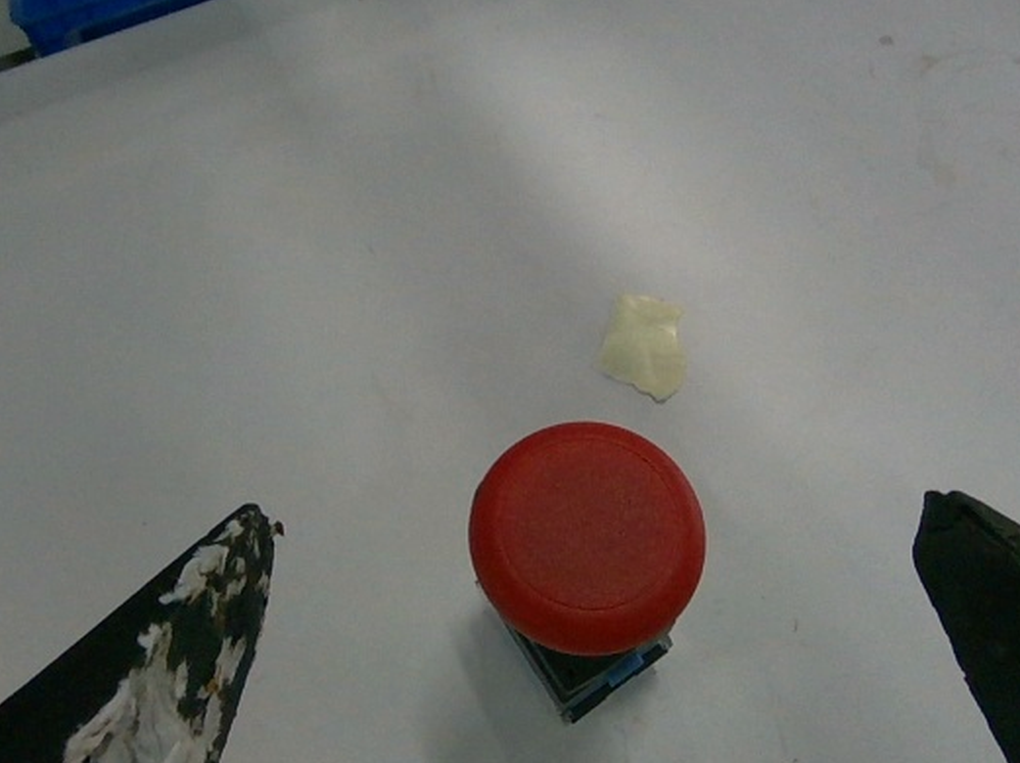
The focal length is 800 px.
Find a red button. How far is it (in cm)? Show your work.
Pixel: (586, 537)
Opposite edges: (470, 538), (703, 538)
Apparent span = 703 − 470 = 233 px
True span ≈ 3.7 cm
Distance from the camera = focal length × true span / apparent span = 800 × 3.7 / 233 = 12.7 cm
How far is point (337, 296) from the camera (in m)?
0.244
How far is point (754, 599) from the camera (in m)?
0.189
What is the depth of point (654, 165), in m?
0.271
